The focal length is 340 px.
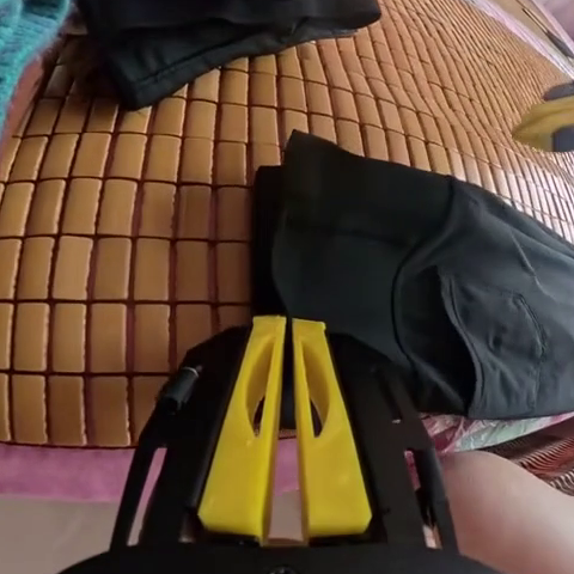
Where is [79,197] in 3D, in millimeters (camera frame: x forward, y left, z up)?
(194, 136, 61)

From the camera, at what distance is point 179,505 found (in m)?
0.057

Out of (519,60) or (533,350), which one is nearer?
(533,350)

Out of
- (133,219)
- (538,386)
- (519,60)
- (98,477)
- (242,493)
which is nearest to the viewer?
(242,493)

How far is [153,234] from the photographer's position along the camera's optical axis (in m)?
0.204

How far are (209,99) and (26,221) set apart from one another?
0.545ft

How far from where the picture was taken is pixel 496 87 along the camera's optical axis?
0.451 metres

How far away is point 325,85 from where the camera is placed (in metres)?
0.293

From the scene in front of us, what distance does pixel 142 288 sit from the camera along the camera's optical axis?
192 mm

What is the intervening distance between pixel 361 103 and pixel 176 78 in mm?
175

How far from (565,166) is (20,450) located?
2.675 ft

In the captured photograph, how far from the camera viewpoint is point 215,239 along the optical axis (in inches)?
8.50

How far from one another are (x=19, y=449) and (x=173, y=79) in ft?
0.873

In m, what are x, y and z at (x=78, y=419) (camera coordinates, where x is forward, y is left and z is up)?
(0.160, 0.119, -0.072)

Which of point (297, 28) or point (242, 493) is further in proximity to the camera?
point (297, 28)

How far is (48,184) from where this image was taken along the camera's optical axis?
0.623 ft

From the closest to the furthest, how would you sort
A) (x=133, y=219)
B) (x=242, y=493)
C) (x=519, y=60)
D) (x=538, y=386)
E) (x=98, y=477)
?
(x=242, y=493) → (x=98, y=477) → (x=133, y=219) → (x=538, y=386) → (x=519, y=60)

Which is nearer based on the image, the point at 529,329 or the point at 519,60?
the point at 529,329

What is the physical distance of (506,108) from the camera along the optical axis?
0.432 metres

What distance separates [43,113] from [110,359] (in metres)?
0.200

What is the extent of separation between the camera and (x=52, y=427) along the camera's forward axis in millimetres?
154

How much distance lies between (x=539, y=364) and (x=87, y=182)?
402 mm

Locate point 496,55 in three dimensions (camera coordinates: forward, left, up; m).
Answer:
(0.523, -0.426, 0.490)
